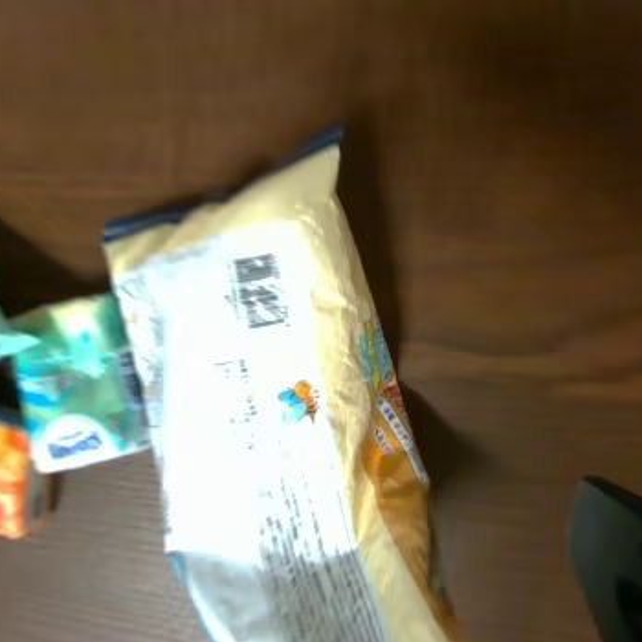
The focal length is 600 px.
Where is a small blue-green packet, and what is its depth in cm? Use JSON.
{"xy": [74, 369], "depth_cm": 25.4}
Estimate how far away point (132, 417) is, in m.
0.252
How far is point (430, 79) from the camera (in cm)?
24.9
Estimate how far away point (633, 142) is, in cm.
23.4
